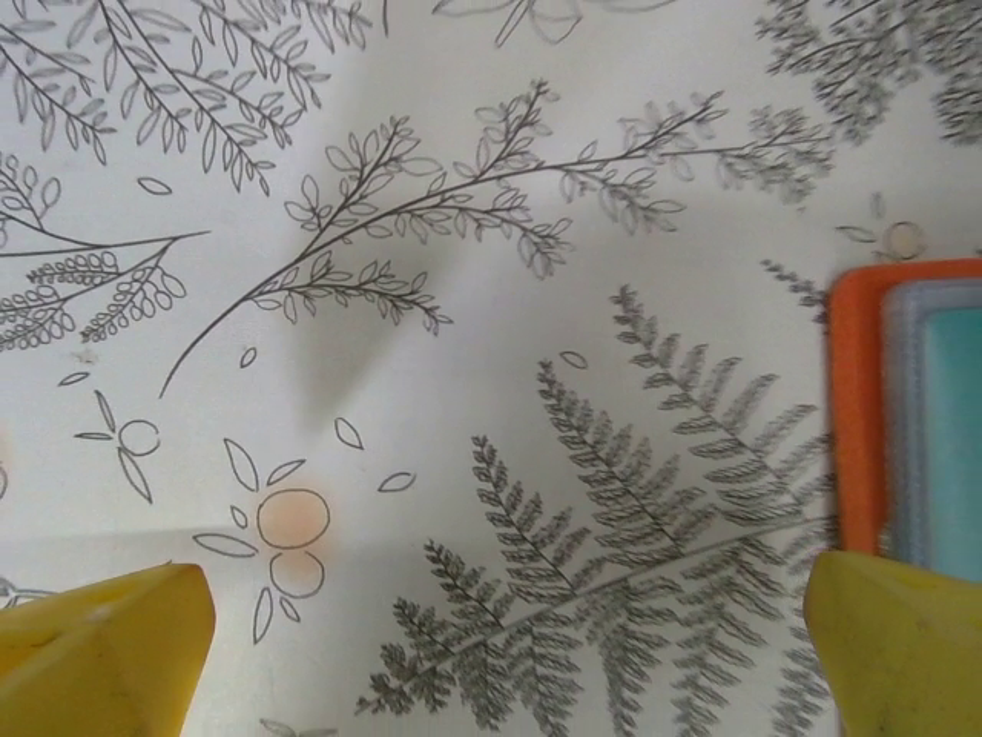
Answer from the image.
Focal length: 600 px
The depth of the holder at (860, 415) is eleven centimetres.
For the fingers to line up with the holder at (860, 415), the hand should shift seven centimetres to the right.
